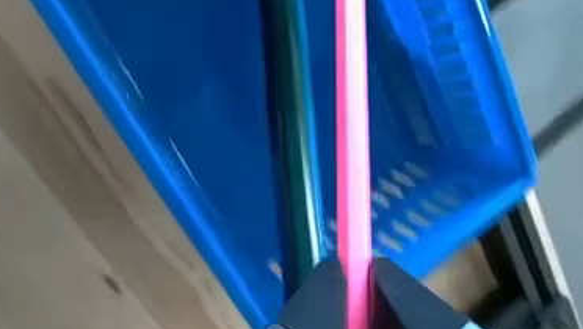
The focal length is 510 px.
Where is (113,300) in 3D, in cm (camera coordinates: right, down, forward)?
(-6.3, 4.9, 18.1)

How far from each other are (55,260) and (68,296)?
0.045 feet

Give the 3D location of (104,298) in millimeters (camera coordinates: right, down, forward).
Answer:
(-66, 48, 180)

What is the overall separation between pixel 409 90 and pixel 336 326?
0.481 feet

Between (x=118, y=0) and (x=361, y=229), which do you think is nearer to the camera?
(x=361, y=229)

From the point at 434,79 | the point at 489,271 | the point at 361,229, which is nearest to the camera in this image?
the point at 361,229

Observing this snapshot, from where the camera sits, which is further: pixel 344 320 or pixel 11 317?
pixel 11 317

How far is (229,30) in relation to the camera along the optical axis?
0.19 metres

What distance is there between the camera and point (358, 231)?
0.10 meters

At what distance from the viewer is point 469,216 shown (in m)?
0.17

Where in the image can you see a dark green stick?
(290, 97)

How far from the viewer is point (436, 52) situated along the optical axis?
0.594ft

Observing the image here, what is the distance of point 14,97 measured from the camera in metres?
0.16

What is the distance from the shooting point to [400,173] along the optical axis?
0.21 meters

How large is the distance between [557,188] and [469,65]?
1.27m

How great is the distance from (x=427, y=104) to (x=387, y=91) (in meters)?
0.02

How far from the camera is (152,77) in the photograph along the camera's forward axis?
0.18 meters

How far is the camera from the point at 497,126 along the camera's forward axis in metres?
0.18

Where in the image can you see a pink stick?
[348,97]
